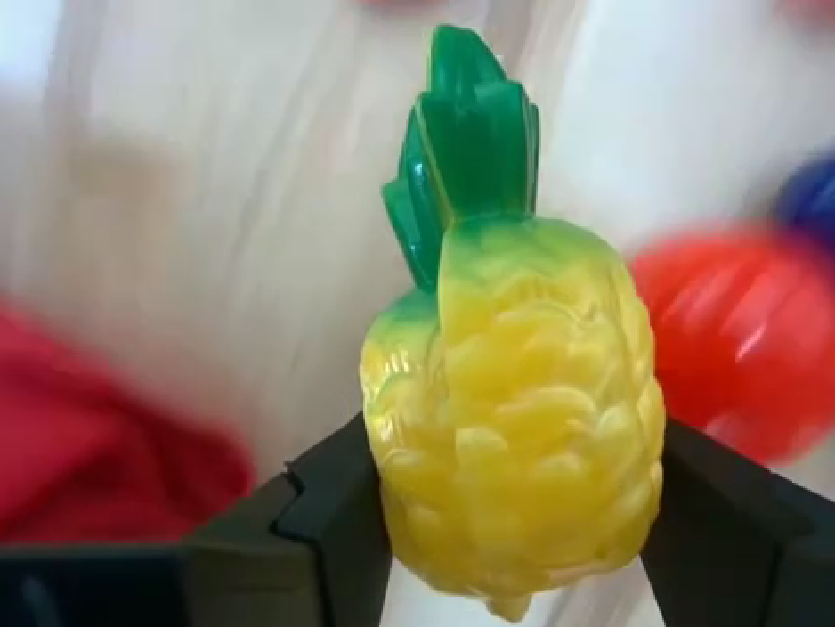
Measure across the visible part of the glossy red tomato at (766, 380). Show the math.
Actual size ~ 5.5 cm
Edges: (733, 234), (785, 460)
Size in pixels = sqrt((785 - 733)**2 + (460 - 234)**2) = 232 px
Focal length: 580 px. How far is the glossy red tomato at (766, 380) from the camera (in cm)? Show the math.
Depth = focal length * actual size / size in pixels = 580 * 5.5 / 232 = 13.8 cm
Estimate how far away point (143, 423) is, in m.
0.151
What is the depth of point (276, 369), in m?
0.181
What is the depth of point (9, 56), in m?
0.172
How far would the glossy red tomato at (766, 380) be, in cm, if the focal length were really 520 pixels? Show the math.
Depth = focal length * actual size / size in pixels = 520 * 5.5 / 232 = 12.3 cm
